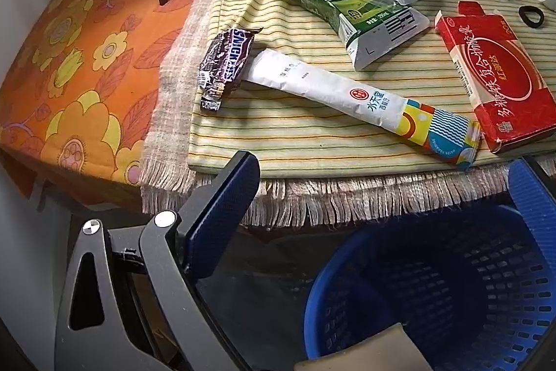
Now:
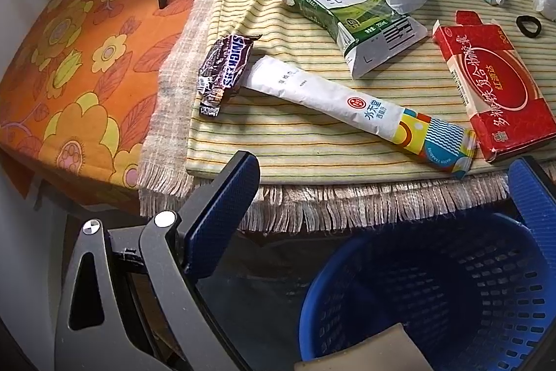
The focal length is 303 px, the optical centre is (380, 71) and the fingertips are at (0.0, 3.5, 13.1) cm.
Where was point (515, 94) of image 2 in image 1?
[519, 84]
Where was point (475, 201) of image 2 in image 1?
[480, 193]
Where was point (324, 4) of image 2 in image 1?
out of view
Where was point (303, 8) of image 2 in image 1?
[304, 1]
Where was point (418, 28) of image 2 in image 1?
[420, 19]
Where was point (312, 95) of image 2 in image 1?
[314, 87]
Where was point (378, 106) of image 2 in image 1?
[381, 97]
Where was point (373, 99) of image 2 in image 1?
[376, 91]
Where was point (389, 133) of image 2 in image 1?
[392, 125]
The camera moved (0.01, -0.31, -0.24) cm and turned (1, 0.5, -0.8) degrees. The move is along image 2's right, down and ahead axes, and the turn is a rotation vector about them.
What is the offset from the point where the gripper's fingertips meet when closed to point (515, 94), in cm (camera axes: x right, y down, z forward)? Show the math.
In image 1: (519, 84)
Lens distortion: small
Without the rotation = (519, 84) rotated by (-1, -0.5, 0.8) degrees = (516, 91)
Disparity in y = 91 - 94 = -3 px, too small to triangulate
Depth by eye ≈ 25.8 cm
Right of the camera ≈ 12.4 cm
Down from the camera ≈ 2.1 cm
From the fingertips = (right, down, depth) - fingertips = (12.4, 2.1, 25.8) - (0.0, 3.5, 13.1) = (12.4, -1.4, 12.7) cm
Would closing now pinch that exact spot? no
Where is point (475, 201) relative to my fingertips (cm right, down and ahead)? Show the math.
In image 1: (480, 193)
Lens distortion: too large to triangulate
Depth by eye ≈ 21.5 cm
Right of the camera ≈ 7.5 cm
Down from the camera ≈ 10.2 cm
From the fingertips = (right, down, depth) - fingertips = (7.5, 10.2, 21.5) - (0.0, 3.5, 13.1) = (7.5, 6.7, 8.4) cm
Would closing now pinch that exact spot? no
